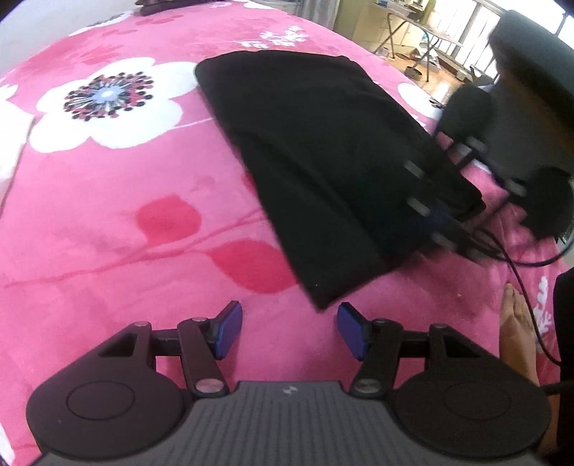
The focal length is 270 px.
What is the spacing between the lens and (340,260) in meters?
0.180

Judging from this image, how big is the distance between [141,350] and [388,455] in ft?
0.250

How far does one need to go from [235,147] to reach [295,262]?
11.4 centimetres

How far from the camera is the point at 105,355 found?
0.069 meters

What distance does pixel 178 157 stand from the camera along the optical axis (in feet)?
0.675

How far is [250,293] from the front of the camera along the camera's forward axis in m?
0.165

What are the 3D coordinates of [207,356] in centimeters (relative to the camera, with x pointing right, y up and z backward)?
(-2.5, -3.4, -7.6)

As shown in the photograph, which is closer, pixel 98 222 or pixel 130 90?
pixel 98 222

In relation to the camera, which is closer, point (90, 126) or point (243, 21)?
point (90, 126)

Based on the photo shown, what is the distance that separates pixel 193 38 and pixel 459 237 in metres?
0.475

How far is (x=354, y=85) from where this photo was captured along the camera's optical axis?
28.0cm

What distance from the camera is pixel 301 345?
15.5 centimetres

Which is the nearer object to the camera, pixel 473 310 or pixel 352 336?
pixel 352 336

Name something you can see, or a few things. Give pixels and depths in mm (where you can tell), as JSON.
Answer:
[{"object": "pink flowered bedspread", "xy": [107, 233], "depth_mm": 162}, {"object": "black garment", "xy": [323, 161], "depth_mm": 215}, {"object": "folding table", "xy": [426, 28]}, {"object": "black cable", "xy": [526, 297]}]

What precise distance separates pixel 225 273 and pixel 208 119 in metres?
0.160

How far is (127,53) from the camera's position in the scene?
29.4 centimetres

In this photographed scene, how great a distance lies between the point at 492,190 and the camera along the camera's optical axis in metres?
0.263

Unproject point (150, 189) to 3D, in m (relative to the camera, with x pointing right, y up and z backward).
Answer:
(-0.106, 0.046, -0.187)
